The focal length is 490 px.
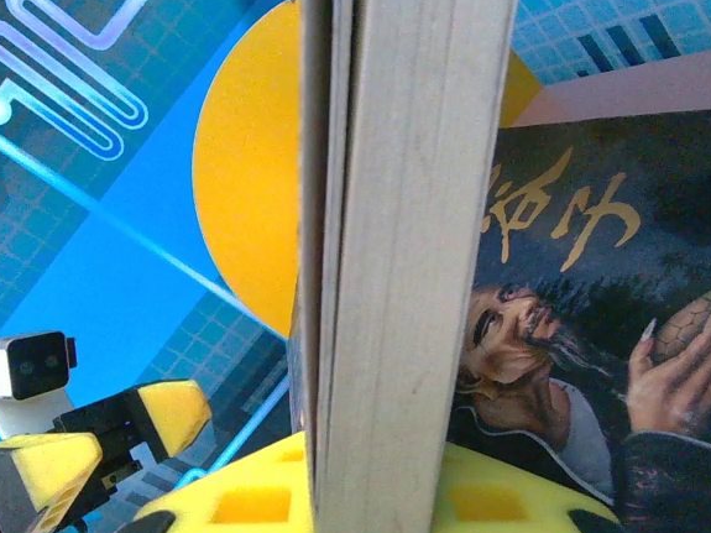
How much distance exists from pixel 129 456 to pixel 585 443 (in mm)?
360

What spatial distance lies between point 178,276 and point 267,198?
523mm

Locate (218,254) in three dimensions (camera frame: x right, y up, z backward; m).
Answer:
(-0.069, 0.006, -0.244)

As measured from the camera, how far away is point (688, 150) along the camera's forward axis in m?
0.132

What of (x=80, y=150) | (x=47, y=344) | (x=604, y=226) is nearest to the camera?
(x=604, y=226)

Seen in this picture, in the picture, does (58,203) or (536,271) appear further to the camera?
(58,203)

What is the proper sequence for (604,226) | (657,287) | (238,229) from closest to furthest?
(657,287) → (604,226) → (238,229)

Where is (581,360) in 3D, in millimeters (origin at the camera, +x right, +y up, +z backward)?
(57, -24, -121)

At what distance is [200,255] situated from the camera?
71.7 centimetres

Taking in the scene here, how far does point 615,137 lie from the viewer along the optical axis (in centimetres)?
15.9

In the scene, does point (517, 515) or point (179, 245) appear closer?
point (517, 515)

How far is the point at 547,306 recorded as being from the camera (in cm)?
14.2

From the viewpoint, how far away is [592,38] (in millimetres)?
533

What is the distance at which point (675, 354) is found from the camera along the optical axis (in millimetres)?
102

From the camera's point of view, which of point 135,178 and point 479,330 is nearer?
point 479,330

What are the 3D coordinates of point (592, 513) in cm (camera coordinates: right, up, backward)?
(3.1, -3.2, -6.1)

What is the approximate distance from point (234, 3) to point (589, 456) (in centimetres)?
70.7

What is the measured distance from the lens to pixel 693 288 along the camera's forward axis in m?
0.107

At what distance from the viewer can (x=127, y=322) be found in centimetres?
71.3

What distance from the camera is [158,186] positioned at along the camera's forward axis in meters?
0.679

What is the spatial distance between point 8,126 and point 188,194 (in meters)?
0.228

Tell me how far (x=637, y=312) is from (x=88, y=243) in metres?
0.711

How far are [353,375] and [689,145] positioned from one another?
0.132m
